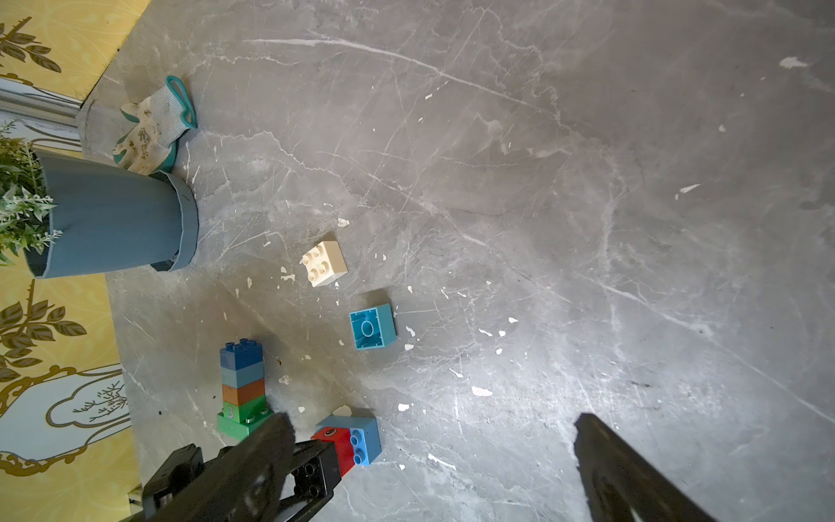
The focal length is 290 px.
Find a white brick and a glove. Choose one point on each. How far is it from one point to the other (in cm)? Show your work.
White brick: pixel (324, 264), depth ≈ 27.7 cm
Glove: pixel (155, 126), depth ≈ 41.4 cm
Offset across the image ≈ 33.8 cm
Depth offset = 41.4 - 27.7 = 13.7 cm
Total distance = √(offset across the image² + depth offset²) = √(33.8² + 13.7²) = 36.5 cm
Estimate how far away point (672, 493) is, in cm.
6.4
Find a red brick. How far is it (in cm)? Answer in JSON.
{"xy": [337, 440], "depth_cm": 25.5}
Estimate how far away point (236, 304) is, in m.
0.380
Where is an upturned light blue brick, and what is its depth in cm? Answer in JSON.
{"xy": [373, 326], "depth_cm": 25.6}
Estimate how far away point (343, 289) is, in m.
0.298
